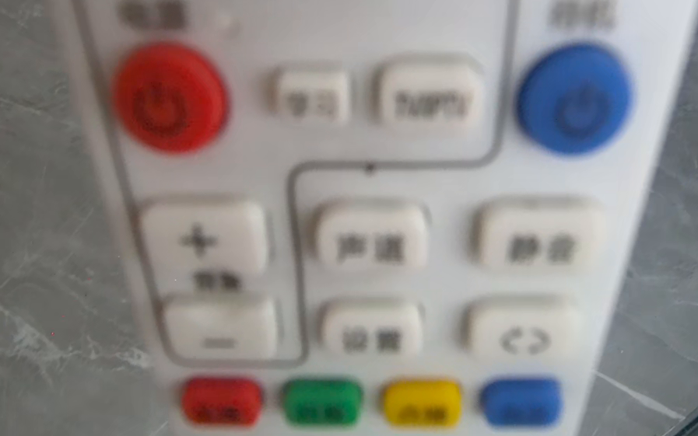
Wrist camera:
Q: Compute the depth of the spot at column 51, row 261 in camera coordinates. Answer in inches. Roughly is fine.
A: 12 in.
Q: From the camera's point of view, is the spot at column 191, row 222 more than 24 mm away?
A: Yes.
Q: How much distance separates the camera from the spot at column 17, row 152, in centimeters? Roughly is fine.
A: 32 cm.
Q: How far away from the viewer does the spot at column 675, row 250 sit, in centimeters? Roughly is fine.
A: 48 cm.
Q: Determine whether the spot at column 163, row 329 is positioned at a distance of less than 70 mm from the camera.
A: Yes.
